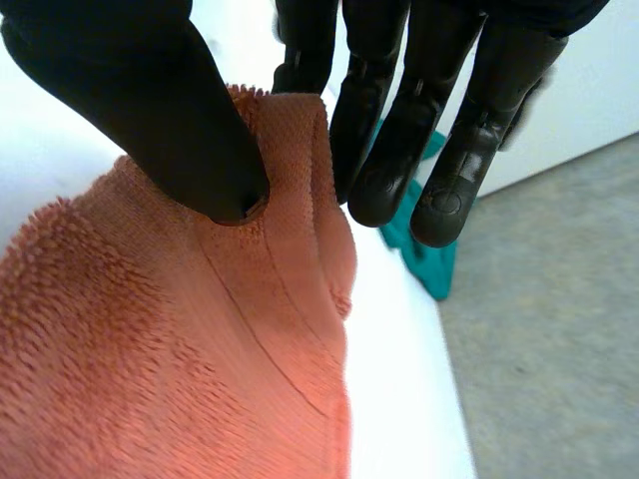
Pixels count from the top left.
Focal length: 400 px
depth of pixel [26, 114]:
17.3 cm
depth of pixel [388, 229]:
54.5 cm
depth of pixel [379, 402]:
35.4 cm
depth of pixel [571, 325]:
58.1 cm
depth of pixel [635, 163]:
67.4 cm
